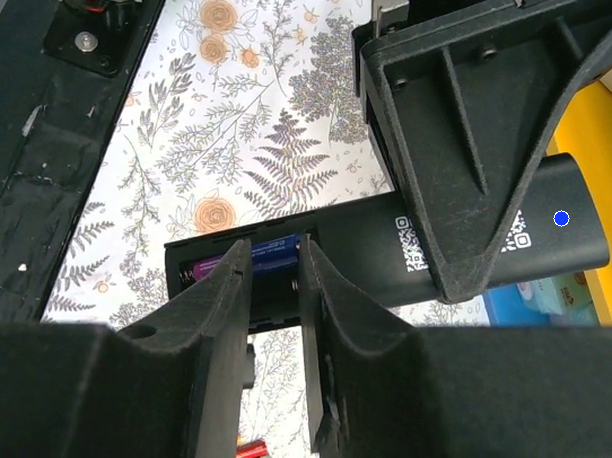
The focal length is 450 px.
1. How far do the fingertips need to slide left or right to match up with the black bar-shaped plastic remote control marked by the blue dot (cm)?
right by 9.2 centimeters
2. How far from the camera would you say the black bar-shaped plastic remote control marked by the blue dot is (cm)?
~14.1 centimeters
